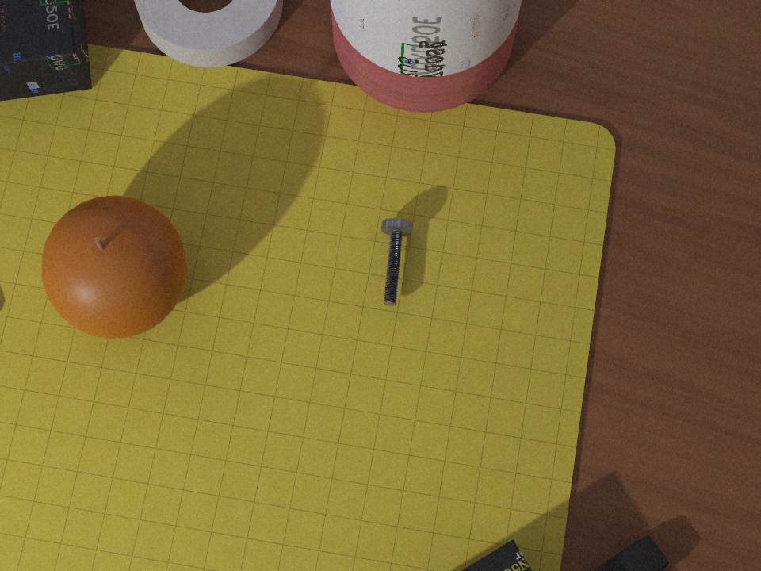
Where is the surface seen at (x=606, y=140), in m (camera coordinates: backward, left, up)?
(-0.655, -0.107, 0.068)

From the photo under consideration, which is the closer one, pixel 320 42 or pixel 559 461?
pixel 559 461

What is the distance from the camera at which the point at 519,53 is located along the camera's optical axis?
2.198ft

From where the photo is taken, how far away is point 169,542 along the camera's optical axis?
23.74 inches

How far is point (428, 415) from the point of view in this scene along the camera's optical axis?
619 mm

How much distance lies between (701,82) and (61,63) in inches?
11.87

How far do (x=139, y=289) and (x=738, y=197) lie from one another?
280 mm

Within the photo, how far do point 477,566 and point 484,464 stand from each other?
54mm

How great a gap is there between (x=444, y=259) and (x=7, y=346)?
20.3 cm

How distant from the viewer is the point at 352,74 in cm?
65.6

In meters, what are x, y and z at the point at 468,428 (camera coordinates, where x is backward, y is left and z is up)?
(-0.617, -0.039, -0.064)

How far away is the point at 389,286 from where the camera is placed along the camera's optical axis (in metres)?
0.625

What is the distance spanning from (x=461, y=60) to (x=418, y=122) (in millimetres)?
55

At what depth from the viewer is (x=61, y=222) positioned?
594 millimetres

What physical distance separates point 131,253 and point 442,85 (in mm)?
162

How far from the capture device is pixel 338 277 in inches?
25.06

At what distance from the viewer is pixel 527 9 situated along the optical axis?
0.676 m

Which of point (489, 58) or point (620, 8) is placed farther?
point (620, 8)

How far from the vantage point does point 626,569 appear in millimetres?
591

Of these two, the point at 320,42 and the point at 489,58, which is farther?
the point at 320,42

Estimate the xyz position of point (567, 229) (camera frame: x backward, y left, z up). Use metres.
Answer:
(-0.643, -0.087, 0.026)
